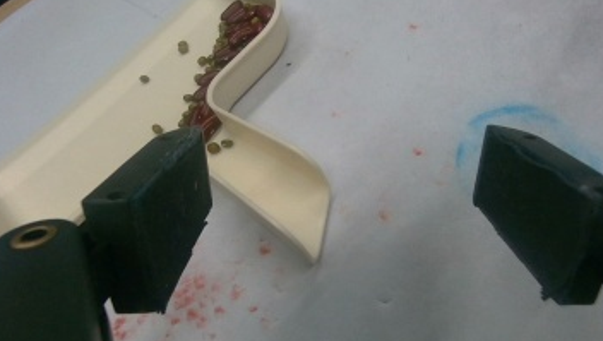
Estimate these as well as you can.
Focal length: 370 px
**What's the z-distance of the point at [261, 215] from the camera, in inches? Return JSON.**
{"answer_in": 5.1}

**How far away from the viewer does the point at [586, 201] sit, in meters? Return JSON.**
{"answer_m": 0.066}

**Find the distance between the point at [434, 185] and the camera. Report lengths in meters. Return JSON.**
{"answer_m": 0.132}

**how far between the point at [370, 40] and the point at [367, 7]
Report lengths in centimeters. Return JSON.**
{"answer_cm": 2.5}

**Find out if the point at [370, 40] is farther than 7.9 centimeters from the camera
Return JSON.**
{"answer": true}

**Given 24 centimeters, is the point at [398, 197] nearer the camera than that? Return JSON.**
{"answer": true}

